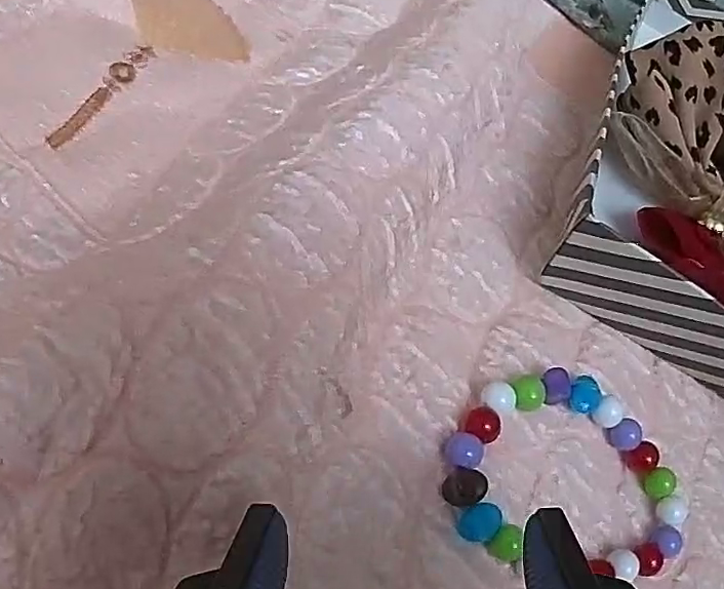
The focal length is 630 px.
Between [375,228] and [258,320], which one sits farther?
[375,228]

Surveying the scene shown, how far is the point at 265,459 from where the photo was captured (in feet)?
0.443

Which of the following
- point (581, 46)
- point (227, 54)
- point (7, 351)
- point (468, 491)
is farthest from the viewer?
point (581, 46)

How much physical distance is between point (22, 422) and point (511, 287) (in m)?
0.143

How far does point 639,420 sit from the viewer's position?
6.88 inches

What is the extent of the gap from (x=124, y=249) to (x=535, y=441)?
123 millimetres

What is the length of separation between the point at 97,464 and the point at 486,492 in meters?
0.091

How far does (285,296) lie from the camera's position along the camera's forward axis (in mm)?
148

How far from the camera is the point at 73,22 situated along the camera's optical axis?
224 mm

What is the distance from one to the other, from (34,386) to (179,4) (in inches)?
7.46

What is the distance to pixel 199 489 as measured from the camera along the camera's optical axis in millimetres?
126

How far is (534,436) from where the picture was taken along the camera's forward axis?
163mm

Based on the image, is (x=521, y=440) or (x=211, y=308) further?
(x=521, y=440)

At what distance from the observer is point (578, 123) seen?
0.833 feet

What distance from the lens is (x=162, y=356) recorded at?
0.130m

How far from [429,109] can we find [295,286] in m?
0.087

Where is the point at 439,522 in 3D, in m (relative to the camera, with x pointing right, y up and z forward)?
(0.018, -0.055, 0.145)

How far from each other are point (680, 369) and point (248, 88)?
180 millimetres

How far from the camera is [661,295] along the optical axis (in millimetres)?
171

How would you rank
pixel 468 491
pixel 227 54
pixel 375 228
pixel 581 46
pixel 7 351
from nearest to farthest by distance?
pixel 7 351, pixel 468 491, pixel 375 228, pixel 227 54, pixel 581 46

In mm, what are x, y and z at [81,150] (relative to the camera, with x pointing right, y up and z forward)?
(-93, 50, 193)

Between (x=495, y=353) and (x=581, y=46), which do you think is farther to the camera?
(x=581, y=46)

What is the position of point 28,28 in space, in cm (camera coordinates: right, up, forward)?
(-13.5, 11.2, 21.6)
